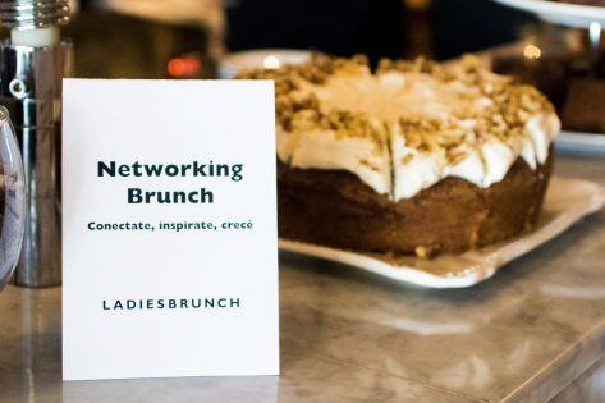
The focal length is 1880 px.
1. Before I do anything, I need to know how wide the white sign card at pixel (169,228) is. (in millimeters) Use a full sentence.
The real-world width of the white sign card at pixel (169,228) is close to 113 mm.
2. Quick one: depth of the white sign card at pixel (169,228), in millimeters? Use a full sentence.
Relative to the camera, the white sign card at pixel (169,228) sits at a depth of 994 mm.
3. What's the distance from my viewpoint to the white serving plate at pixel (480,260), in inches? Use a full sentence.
Measured from the camera, the white serving plate at pixel (480,260) is 45.3 in away.
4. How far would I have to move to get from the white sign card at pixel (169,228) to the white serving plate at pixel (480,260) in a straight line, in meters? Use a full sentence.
The straight-line distance between the white sign card at pixel (169,228) and the white serving plate at pixel (480,260) is 0.242 m.
